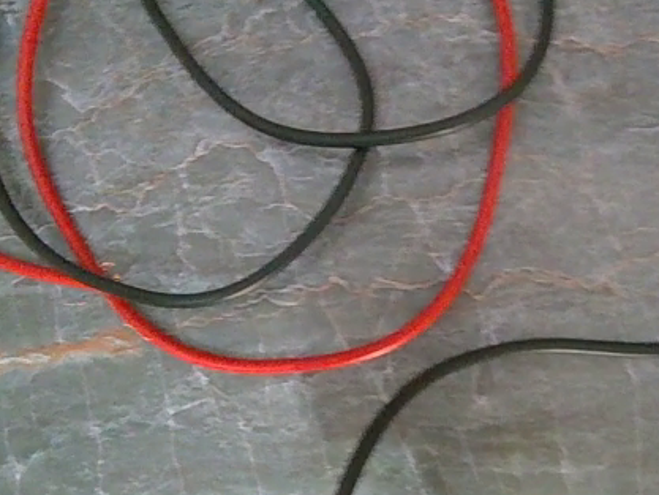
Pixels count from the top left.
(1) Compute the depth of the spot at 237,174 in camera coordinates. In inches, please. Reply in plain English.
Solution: From where the picture was taken, the spot at 237,174 is about 5.9 inches away.
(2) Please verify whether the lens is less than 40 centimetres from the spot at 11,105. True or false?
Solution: True.
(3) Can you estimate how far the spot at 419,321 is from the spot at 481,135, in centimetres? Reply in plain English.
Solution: distance from the spot at 481,135 to the spot at 419,321 is roughly 4.5 centimetres
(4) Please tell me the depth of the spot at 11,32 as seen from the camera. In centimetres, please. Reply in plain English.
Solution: Relative to the camera, the spot at 11,32 sits at a depth of 16.1 centimetres.
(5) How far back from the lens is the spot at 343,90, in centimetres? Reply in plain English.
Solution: Along the camera's viewing axis, the spot at 343,90 is 14.7 centimetres out.
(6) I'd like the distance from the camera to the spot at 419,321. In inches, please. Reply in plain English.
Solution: The spot at 419,321 appears at a camera distance of 5.3 inches.
